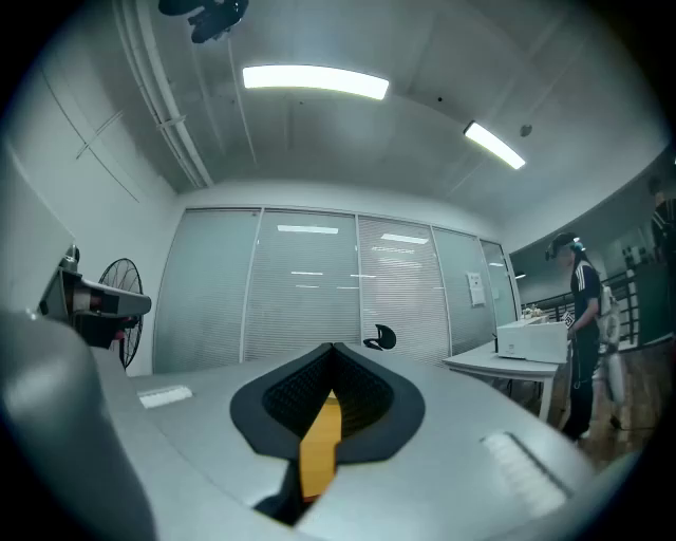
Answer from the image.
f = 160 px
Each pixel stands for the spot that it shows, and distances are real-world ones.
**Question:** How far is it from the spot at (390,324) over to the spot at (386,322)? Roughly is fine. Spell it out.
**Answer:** Five centimetres

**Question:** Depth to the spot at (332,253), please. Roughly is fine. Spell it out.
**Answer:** One hundred fifty-seven centimetres

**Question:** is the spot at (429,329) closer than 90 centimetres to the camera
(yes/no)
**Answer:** No

